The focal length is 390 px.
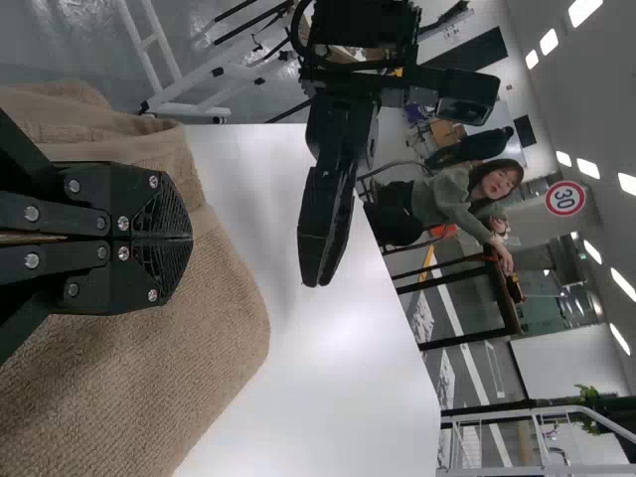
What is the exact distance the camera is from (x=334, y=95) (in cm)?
33.6

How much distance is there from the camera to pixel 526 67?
6.488 metres

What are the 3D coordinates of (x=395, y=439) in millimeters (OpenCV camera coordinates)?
(98, 277, 527)

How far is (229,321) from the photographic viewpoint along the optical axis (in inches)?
9.44

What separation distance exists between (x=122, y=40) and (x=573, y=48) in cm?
580.3

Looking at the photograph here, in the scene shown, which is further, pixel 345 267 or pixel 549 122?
pixel 549 122

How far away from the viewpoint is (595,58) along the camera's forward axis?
4.819 m

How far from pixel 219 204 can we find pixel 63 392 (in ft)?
0.730

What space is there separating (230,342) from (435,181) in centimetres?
207.6

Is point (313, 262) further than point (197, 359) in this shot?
Yes

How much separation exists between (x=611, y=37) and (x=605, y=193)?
2.253m

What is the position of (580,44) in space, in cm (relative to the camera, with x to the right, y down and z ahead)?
(332.9, -248.3, 499.8)

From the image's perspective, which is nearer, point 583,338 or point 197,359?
point 197,359

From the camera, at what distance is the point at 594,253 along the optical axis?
6.754 m

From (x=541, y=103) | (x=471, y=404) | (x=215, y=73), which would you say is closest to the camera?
(x=215, y=73)

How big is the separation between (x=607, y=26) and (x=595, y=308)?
502.1 cm

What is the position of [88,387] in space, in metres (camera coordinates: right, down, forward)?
(-0.100, 0.065, 0.166)

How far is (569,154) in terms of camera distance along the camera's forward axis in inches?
246.01

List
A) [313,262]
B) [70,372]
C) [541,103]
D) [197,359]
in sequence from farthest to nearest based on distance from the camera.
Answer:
[541,103], [313,262], [197,359], [70,372]

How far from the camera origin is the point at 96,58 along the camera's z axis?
130.4 centimetres

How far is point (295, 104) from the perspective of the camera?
2.709 meters

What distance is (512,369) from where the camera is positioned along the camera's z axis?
330.01 inches

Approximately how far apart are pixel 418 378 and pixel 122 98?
1.313 m
